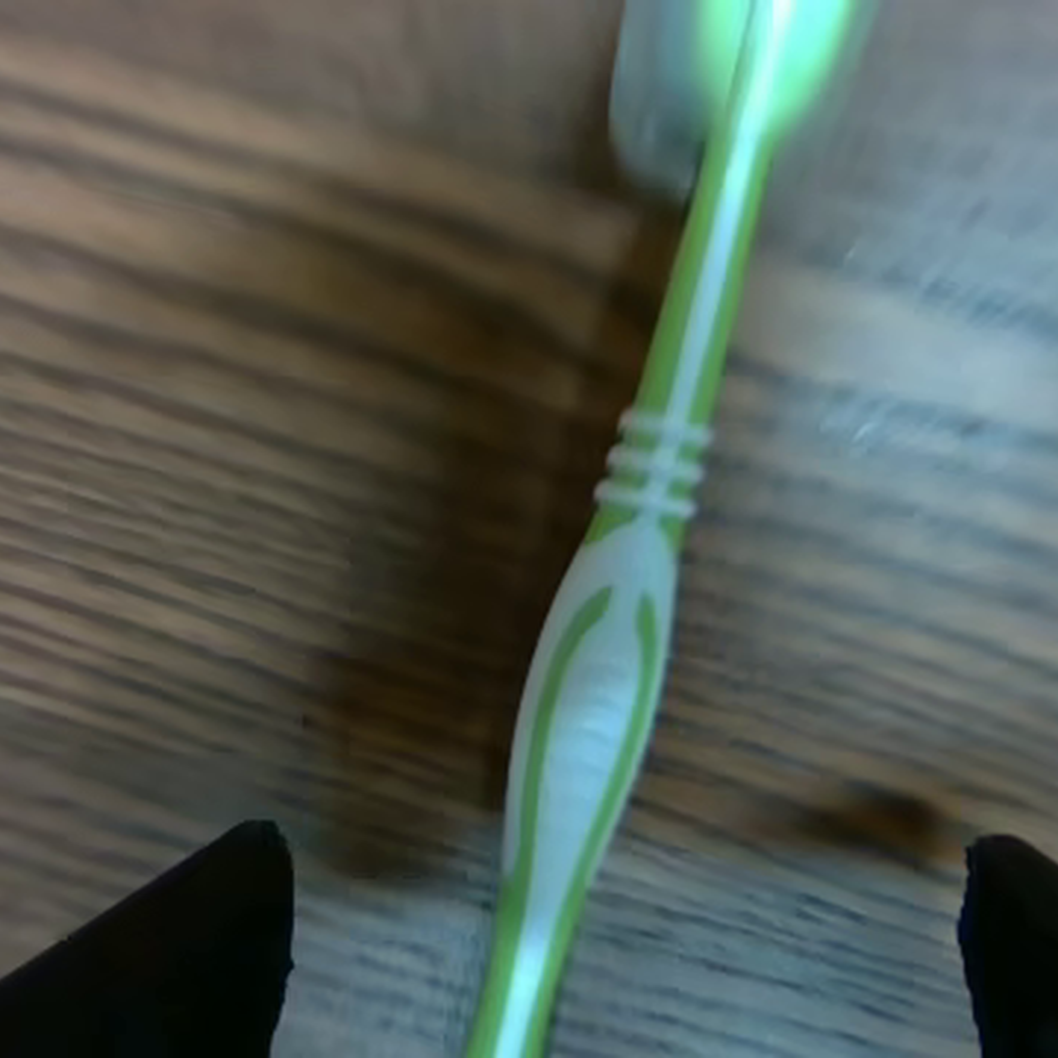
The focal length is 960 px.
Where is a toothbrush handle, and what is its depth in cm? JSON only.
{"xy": [589, 700], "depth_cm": 8.8}
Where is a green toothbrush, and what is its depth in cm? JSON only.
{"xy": [765, 45], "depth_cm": 8.4}
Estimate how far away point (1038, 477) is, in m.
0.099
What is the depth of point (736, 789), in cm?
10.5
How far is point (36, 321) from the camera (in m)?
0.101
